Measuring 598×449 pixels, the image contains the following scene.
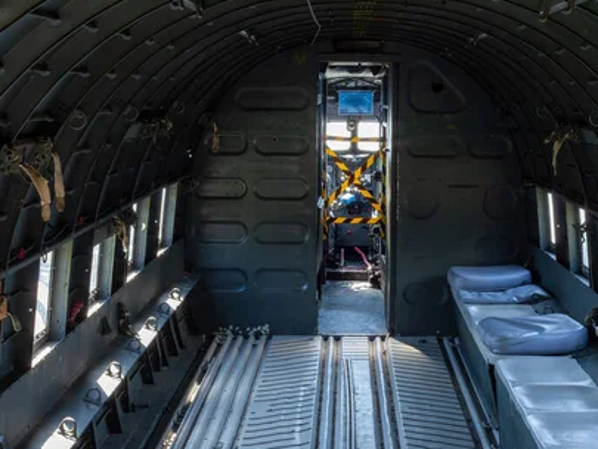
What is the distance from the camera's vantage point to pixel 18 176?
695 centimetres

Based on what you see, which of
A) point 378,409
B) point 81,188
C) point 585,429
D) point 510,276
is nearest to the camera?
point 585,429

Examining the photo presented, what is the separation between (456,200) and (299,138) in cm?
273

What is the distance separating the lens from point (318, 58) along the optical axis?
13151 mm

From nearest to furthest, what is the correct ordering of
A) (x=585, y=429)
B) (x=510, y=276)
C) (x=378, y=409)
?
(x=585, y=429), (x=378, y=409), (x=510, y=276)

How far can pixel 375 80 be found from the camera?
1774 centimetres

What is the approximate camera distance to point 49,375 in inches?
340

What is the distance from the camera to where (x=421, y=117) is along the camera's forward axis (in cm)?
1320

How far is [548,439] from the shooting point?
6667 mm

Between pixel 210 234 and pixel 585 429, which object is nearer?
pixel 585 429

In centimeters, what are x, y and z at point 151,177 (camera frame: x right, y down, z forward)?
(-197, -62, 1135)

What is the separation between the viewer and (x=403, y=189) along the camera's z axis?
1332 cm

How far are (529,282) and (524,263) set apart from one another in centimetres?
74

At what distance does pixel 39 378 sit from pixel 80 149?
7.51 ft

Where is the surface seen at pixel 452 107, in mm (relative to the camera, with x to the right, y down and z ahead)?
(2437, -1864, 13149)

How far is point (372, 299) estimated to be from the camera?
16.0m

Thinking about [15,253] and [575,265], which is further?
[575,265]

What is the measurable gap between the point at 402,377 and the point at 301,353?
179cm

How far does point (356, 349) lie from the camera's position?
1305 cm

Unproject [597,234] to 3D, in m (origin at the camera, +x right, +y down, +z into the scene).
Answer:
(3.64, 0.12, 10.00)

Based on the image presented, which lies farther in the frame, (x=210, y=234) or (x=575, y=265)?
(x=210, y=234)

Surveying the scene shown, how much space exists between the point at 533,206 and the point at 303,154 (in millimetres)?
3727

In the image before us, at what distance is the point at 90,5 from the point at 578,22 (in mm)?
3852
